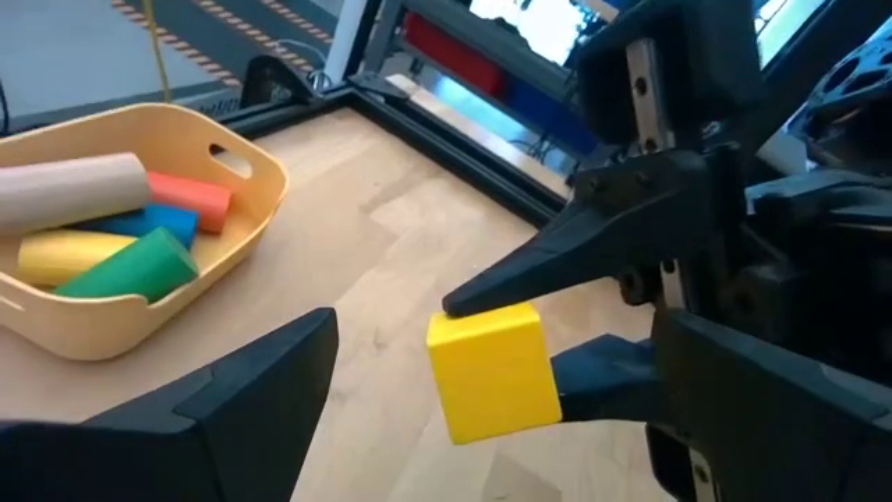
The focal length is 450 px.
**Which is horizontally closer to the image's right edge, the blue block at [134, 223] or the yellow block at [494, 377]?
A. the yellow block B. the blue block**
A.

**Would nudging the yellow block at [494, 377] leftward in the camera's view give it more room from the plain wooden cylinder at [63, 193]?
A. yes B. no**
B.

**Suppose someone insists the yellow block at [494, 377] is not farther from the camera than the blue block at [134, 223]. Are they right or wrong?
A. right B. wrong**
A.

